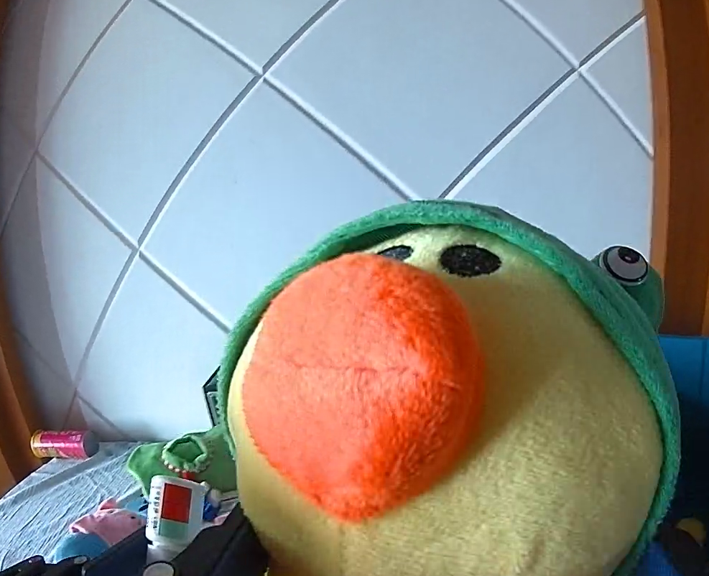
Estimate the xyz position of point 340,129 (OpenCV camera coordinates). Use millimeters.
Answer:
(-34, -289, 772)

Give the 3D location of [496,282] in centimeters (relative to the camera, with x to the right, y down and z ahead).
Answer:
(2.6, -0.1, 7.9)

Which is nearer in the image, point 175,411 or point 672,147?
point 672,147

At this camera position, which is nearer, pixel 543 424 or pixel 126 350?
pixel 543 424

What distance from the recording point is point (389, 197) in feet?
2.60

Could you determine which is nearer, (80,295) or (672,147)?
(672,147)

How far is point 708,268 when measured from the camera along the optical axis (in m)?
0.65

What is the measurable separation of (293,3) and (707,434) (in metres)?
1.02

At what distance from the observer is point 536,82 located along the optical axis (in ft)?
2.35

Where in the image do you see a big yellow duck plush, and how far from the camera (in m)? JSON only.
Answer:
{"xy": [442, 494], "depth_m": 0.066}

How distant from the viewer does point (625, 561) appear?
6.4 cm

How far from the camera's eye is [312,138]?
2.559 ft

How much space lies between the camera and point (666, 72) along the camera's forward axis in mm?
579

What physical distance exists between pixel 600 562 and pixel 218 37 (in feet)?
3.08

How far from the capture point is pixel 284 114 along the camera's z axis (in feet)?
2.54

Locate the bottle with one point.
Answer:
(174,512)

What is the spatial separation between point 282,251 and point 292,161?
16.8 cm

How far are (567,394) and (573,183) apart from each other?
80.9 centimetres

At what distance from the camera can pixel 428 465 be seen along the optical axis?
0.07 meters
